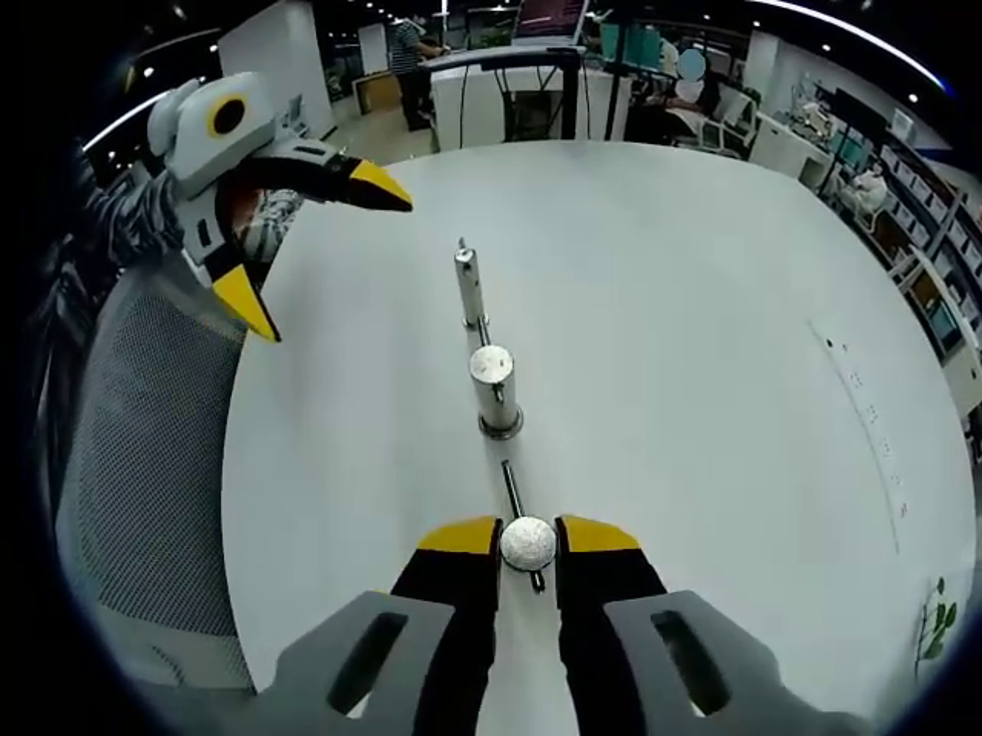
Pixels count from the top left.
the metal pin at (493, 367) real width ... 18 mm.
